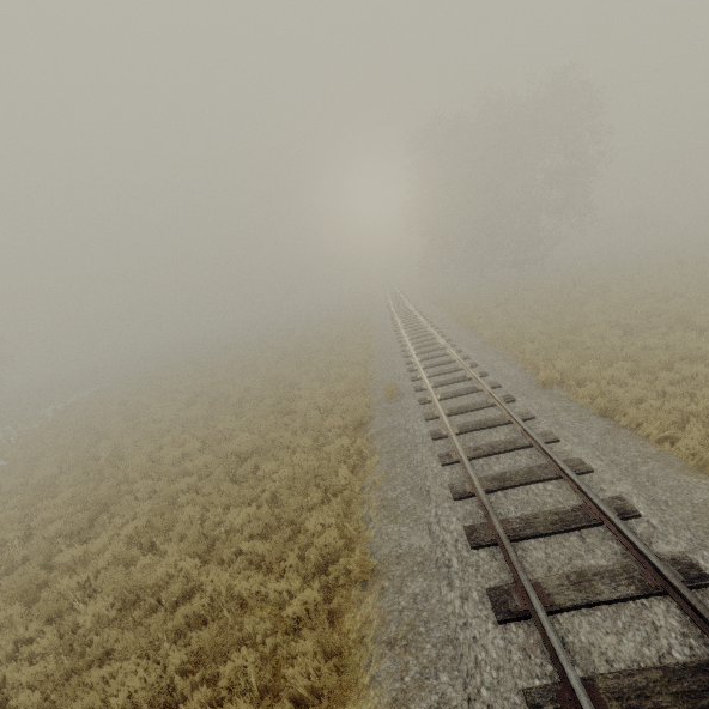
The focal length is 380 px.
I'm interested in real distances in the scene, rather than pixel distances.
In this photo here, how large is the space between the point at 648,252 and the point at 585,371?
29.3 meters

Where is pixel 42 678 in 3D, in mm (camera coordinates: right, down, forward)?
(-4741, 4928, 5973)

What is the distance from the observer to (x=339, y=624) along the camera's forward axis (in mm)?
5786

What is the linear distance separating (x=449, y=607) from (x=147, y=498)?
9.68 meters

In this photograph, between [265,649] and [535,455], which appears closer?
[265,649]

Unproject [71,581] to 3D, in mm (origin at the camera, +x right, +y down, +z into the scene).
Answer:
(-5607, 4497, 7752)

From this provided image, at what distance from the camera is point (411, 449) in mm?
9458

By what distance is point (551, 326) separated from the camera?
1778cm

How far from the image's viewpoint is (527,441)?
8.10m

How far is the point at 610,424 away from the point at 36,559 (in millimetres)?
13685

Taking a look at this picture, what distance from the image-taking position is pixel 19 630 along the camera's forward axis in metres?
7.02

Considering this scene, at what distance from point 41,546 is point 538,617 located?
36.7 ft

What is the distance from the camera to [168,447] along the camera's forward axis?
1431cm

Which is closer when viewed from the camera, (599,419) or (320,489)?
(599,419)

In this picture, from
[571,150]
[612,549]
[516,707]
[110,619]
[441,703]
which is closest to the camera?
[516,707]

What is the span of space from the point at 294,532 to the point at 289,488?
64.8 inches

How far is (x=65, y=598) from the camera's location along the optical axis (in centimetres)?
777

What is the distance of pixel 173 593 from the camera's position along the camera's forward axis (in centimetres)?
709

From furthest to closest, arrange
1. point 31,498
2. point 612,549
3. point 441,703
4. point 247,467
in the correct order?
point 31,498 > point 247,467 > point 612,549 > point 441,703

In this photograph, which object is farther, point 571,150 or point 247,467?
point 571,150
